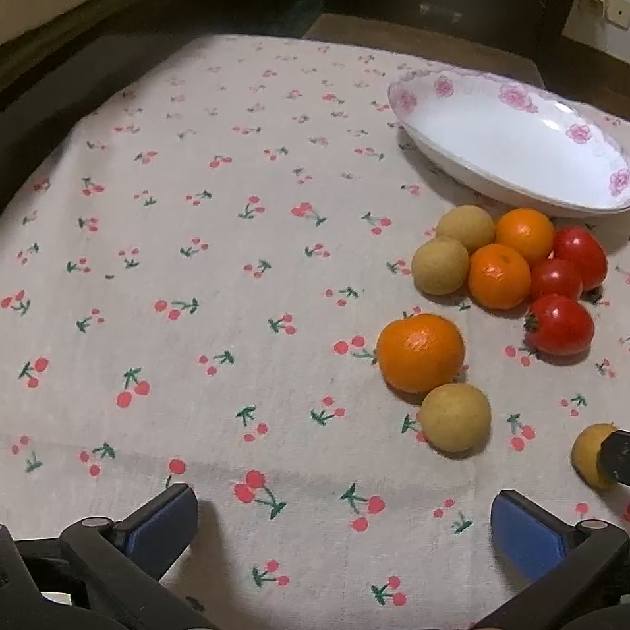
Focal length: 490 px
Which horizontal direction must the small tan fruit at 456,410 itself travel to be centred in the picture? left
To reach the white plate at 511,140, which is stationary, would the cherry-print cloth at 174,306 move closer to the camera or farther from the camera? farther
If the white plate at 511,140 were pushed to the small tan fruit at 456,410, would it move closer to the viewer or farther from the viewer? closer
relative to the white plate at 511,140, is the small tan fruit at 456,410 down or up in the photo down
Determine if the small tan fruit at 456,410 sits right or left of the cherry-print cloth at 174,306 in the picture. right
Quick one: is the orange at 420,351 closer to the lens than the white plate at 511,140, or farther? closer
